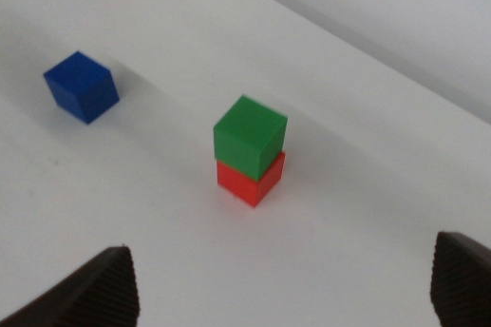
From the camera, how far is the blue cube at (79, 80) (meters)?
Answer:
0.453
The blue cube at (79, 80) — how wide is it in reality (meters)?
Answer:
0.071
